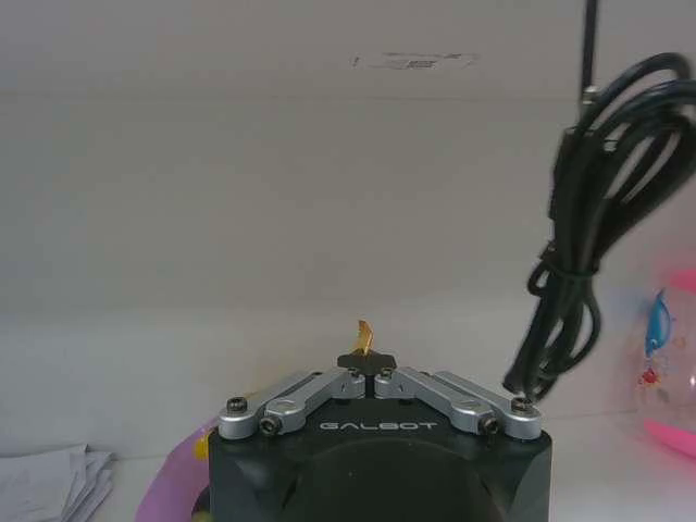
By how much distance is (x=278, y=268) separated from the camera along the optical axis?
44.0 centimetres

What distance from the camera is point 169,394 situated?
44.7 centimetres

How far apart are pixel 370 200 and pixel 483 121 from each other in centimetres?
14.3

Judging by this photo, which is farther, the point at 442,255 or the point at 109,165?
the point at 442,255

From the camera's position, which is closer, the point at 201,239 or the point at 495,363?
the point at 201,239

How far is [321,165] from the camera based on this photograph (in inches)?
16.77

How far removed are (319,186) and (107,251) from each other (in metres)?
0.217

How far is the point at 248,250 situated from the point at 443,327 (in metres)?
0.224

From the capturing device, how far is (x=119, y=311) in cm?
42.8

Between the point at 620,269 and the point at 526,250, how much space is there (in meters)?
0.115

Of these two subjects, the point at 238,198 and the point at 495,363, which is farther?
the point at 495,363

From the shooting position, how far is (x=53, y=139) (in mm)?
392

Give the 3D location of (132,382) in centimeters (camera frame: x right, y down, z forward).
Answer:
(-21.9, 12.3, 44.1)

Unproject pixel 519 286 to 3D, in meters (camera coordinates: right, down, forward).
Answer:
(0.194, 0.025, 0.472)

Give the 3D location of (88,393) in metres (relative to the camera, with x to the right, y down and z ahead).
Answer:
(-0.263, 0.134, 0.437)

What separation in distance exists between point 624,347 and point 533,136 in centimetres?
26.9

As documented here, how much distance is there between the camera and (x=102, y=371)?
0.435 metres

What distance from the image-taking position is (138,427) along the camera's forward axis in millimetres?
447

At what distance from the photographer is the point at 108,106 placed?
0.395 meters

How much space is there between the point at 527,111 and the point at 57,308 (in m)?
0.514

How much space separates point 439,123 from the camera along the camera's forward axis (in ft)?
1.428
